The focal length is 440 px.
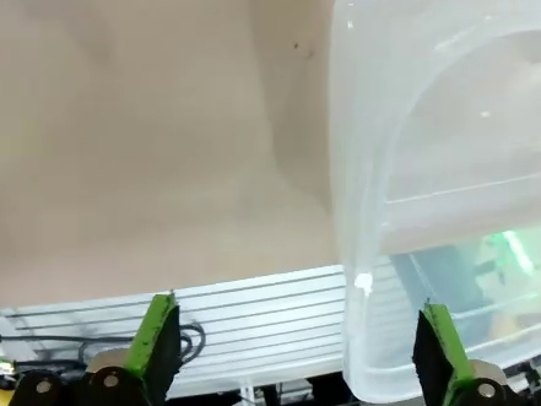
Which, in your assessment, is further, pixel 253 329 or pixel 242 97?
pixel 253 329

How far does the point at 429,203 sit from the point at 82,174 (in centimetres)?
19.9

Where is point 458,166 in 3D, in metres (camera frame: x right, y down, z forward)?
(0.112, -0.022, 0.250)

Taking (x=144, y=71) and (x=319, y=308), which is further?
(x=319, y=308)

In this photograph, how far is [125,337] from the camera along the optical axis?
0.56 m

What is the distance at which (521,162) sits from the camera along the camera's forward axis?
260 mm

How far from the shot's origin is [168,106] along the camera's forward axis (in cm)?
19.4

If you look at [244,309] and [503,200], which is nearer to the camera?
[503,200]

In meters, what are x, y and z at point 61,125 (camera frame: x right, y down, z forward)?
(-0.096, -0.035, 0.187)

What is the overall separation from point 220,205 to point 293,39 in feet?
0.32

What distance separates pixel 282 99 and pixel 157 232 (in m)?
0.10

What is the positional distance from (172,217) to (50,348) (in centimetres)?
43.3

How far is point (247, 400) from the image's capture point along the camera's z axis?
731 mm

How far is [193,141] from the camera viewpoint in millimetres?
209

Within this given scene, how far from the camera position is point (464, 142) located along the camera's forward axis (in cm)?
23.9

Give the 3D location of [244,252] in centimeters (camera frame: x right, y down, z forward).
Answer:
(-1.6, 3.0, 26.8)

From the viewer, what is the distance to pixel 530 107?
232 mm

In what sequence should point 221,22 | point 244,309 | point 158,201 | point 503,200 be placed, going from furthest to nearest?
point 244,309 > point 503,200 > point 158,201 > point 221,22

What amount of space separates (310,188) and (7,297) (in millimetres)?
211

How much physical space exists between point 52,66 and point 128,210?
8.8cm

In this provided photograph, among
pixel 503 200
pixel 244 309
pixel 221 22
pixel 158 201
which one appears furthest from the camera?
pixel 244 309

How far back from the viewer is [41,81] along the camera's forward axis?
0.17m

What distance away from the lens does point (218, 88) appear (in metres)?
0.19
